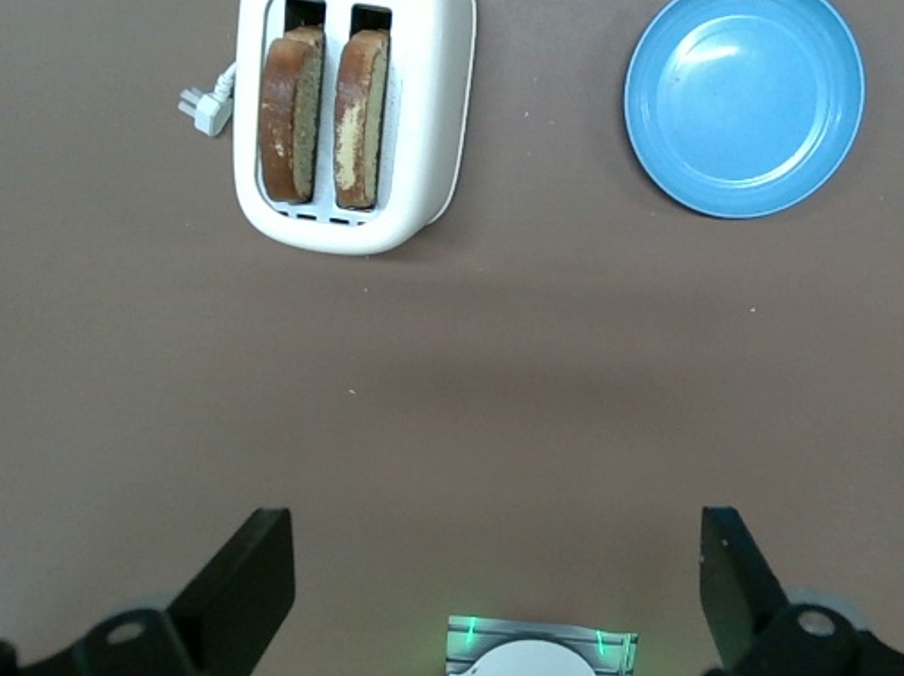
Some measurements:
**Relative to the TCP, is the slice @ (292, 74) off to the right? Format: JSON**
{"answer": false}

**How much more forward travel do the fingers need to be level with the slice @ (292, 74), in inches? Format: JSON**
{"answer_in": 9.5}

